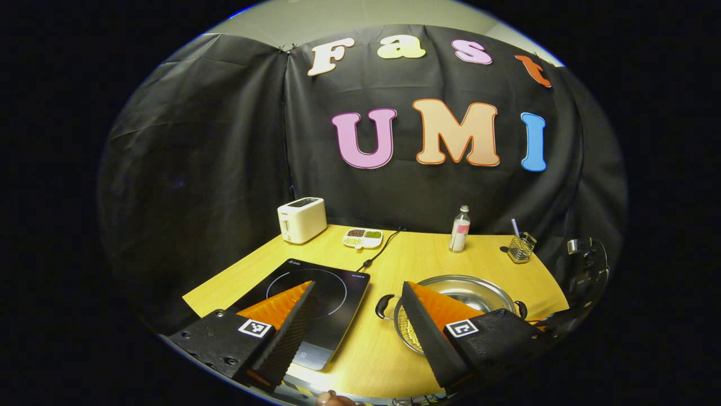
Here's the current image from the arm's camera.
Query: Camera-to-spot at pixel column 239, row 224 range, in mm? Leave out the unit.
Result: 635
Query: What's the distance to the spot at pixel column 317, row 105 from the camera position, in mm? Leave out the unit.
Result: 760
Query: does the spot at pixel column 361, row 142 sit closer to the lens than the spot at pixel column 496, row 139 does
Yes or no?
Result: No.
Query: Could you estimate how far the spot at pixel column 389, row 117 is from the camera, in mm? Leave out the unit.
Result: 657
